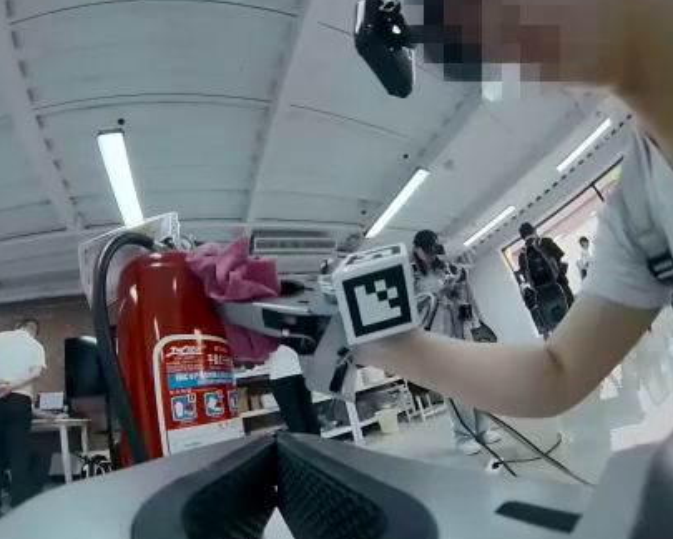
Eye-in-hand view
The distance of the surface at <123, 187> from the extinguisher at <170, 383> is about 2.32 m.
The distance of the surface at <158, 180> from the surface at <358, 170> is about 2.23 m.
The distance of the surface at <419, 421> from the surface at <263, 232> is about 3.26 m.
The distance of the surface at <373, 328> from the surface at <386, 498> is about 0.13 m.
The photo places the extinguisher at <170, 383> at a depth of 0.17 m.
